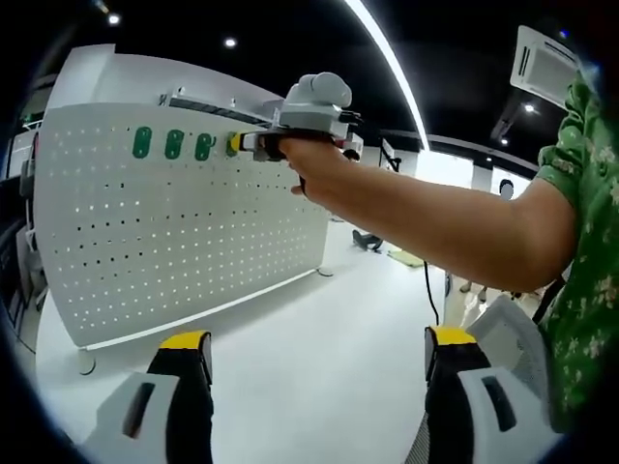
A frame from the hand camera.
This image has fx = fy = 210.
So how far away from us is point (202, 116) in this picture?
About 0.244 meters.
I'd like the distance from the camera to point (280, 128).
I'd estimate 0.217 meters.
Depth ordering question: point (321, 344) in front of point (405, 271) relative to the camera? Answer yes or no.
yes
